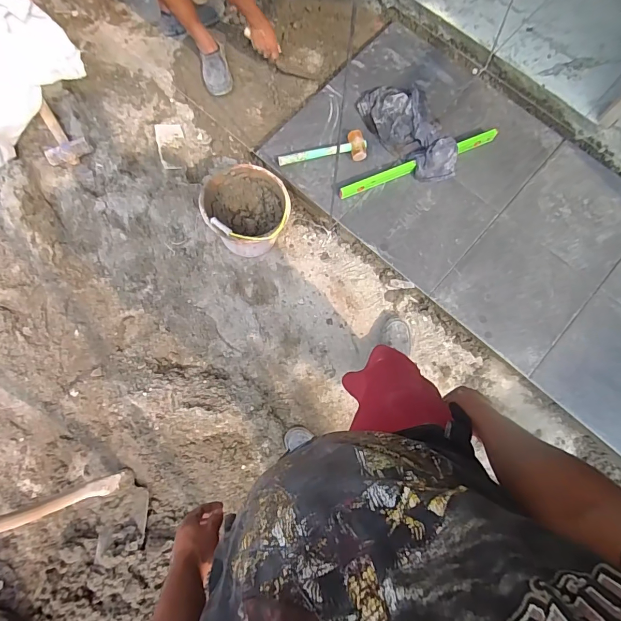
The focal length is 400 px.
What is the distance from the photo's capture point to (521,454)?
46.9 centimetres

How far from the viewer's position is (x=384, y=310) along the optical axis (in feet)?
4.596

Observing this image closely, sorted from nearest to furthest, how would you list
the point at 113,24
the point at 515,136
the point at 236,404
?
the point at 236,404
the point at 515,136
the point at 113,24

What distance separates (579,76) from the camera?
1.596 meters

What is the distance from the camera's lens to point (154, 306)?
147.1cm

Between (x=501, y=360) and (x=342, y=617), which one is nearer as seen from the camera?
(x=342, y=617)

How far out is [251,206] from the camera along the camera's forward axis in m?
1.399

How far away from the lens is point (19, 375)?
1379 millimetres

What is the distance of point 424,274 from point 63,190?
4.252 feet

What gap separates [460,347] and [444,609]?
1.228 m

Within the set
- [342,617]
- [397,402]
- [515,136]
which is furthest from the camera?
[515,136]

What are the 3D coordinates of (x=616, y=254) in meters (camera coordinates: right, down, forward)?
(1.077, -0.198, 1.415)

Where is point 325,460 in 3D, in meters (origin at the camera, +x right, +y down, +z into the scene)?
(0.014, 0.141, 0.378)

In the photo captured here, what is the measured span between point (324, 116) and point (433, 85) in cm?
46.8

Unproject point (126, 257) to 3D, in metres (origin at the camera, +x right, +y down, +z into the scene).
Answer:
(-0.664, -0.191, 1.444)

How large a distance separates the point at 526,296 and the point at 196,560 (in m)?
1.257

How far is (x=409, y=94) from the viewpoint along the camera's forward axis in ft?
4.932

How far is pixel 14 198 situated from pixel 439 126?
152.0 centimetres

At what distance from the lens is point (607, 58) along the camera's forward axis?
5.261ft

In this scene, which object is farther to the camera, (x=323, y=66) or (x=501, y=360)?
(x=323, y=66)

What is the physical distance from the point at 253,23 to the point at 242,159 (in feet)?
1.493

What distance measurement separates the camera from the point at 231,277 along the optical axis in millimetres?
1390
